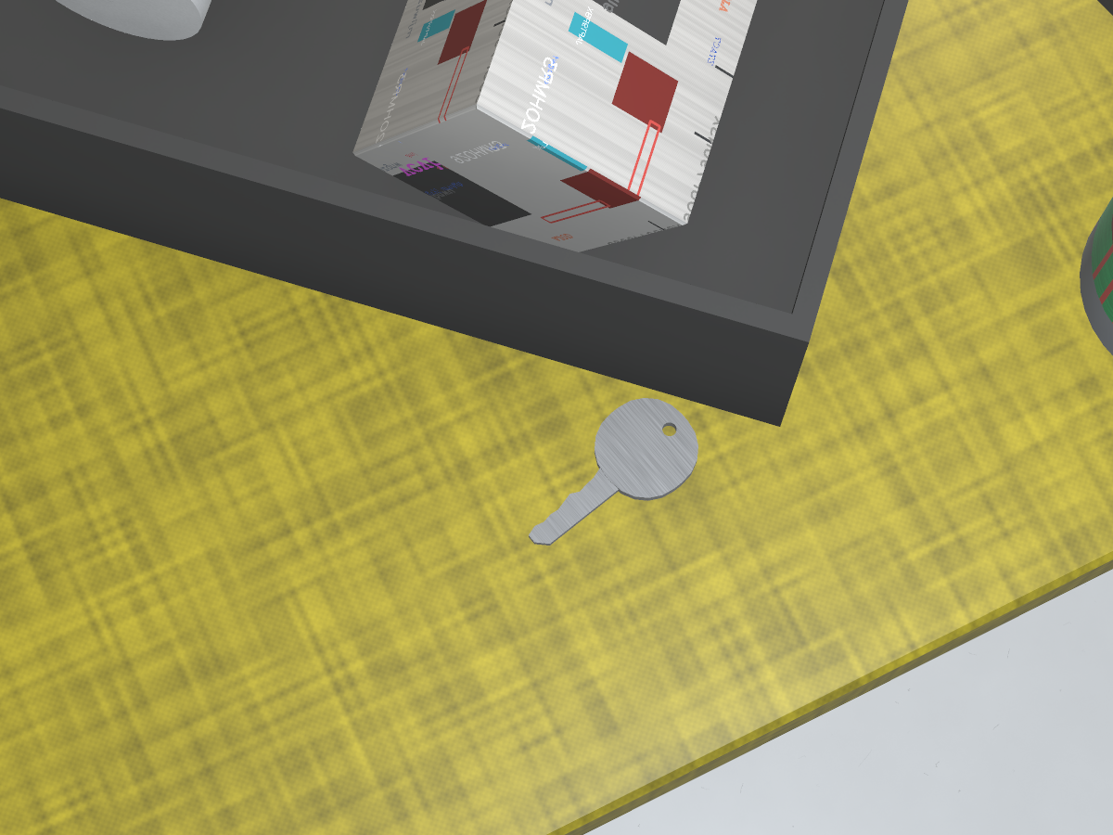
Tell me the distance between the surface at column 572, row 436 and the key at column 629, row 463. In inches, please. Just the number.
0.7
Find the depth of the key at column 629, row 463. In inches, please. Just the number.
24.1
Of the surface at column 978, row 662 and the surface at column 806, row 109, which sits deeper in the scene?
surface at column 978, row 662
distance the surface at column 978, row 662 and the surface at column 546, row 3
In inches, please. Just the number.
32.5
